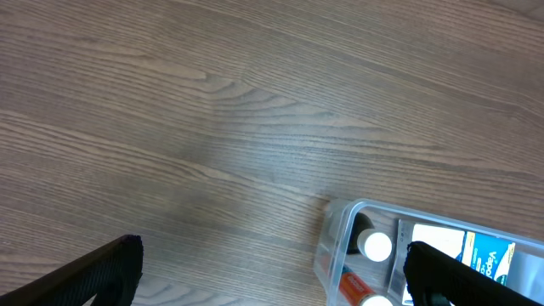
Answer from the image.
Prompt: Based on this photo, what's the distance between the spot at (468, 261) and the spot at (82, 196) in millimeters? Number only.
Response: 525

Prompt: Tell me how far into the scene the spot at (274, 189) sits, measured from the camera. Report lengths in millimeters. Number only.
Response: 383

Prompt: Compute the depth of the spot at (468, 261) in camera coordinates. Report lengths in millimeters. Number only.
Response: 381

Prompt: Which is closest to the camera between the spot at (82, 196) and the spot at (515, 227)?
Response: spot at (82, 196)

Prompt: Under 800 mm from the camera, the spot at (250, 35)?
Response: Yes

Prompt: Tell me the distance from the viewpoint to the spot at (331, 249). Report lengths in millimeters. Number only.
Response: 365

